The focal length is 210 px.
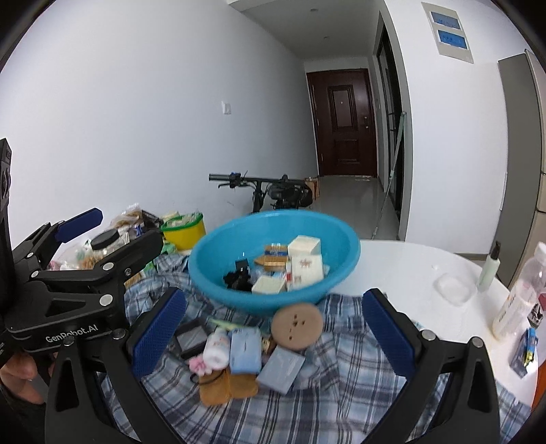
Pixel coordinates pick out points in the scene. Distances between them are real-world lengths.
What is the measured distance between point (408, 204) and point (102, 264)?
5.608ft

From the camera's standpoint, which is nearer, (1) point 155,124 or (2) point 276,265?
(2) point 276,265

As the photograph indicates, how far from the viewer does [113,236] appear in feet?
1.389

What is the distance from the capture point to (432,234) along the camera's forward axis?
1322 millimetres

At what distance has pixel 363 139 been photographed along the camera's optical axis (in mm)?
3444

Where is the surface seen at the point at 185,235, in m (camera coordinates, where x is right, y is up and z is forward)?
(-0.268, -0.021, 0.610)

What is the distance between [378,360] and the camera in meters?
0.239

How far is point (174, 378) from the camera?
24.6 cm

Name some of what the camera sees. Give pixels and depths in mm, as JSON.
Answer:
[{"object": "blue basin", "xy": [341, 246], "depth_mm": 423}, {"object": "green lid", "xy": [190, 225], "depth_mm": 597}, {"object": "grey box", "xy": [281, 368], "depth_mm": 243}, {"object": "brown pouch", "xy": [218, 386], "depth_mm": 225}, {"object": "light blue packet", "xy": [244, 348], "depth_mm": 262}, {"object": "dark framed square", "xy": [191, 336], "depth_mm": 331}]

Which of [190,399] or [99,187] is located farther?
[99,187]

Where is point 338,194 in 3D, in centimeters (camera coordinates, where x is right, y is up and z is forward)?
(103.8, 53.8, 314.1)

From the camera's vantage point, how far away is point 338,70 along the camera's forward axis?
2.969 m

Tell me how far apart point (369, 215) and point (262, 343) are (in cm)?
240.9

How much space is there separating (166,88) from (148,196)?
1.881ft

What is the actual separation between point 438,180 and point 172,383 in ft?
5.706

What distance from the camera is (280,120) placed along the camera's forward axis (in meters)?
2.174

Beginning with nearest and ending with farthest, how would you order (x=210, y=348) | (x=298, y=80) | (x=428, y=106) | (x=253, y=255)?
(x=210, y=348) < (x=253, y=255) < (x=428, y=106) < (x=298, y=80)

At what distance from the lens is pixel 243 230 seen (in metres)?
0.547
